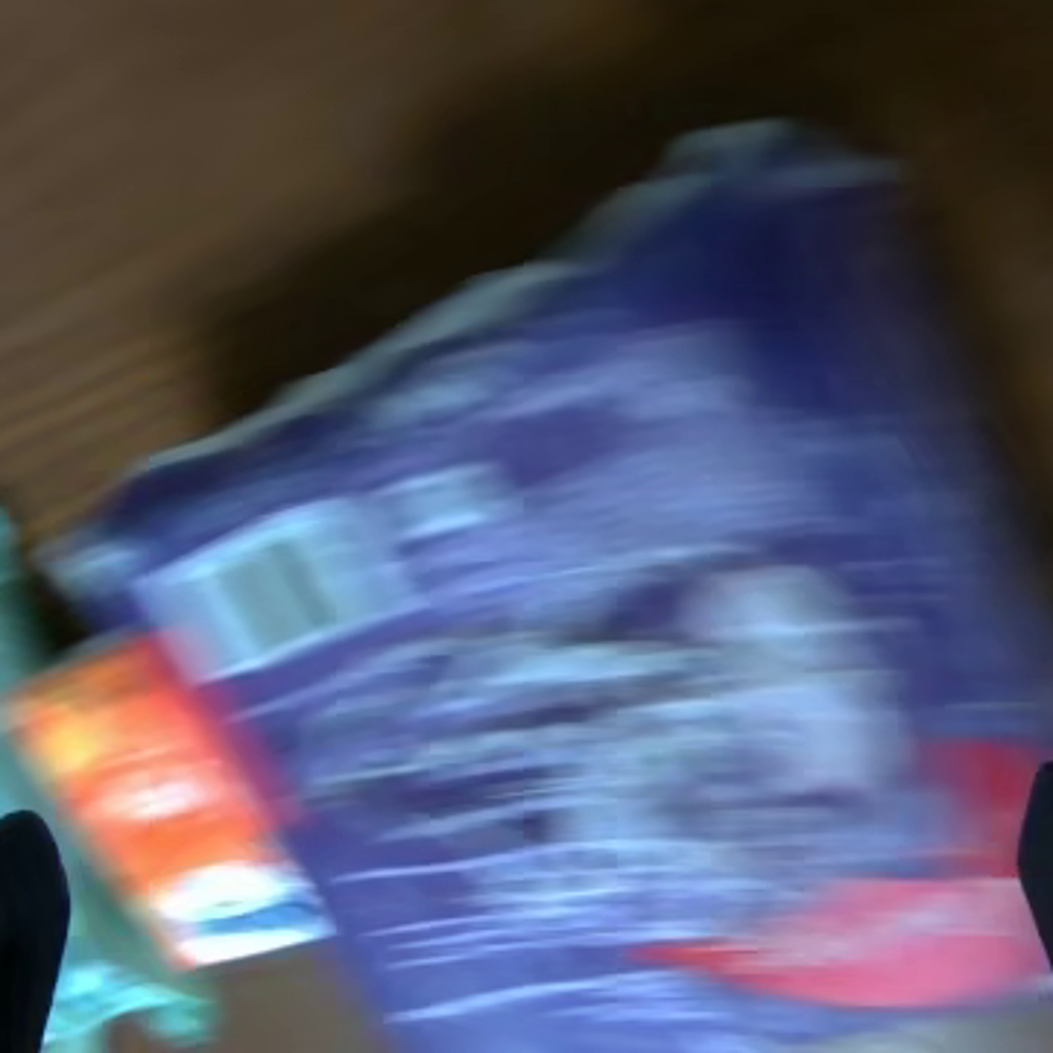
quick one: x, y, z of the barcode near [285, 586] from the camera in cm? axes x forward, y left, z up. (14.0, 3.4, -0.9)
